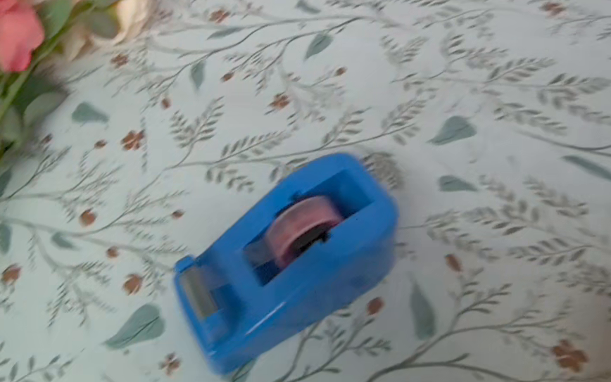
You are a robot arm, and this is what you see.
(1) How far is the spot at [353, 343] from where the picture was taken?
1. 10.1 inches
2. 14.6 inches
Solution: 1.
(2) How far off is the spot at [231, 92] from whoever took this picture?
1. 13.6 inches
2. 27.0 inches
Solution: 1.
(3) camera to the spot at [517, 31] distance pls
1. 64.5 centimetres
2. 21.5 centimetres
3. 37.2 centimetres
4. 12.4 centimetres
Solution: 3.
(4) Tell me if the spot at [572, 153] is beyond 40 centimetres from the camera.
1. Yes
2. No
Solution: 2.
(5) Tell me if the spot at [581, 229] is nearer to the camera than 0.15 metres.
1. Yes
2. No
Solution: 2.
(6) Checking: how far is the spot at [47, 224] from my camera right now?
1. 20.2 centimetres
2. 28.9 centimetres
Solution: 2.
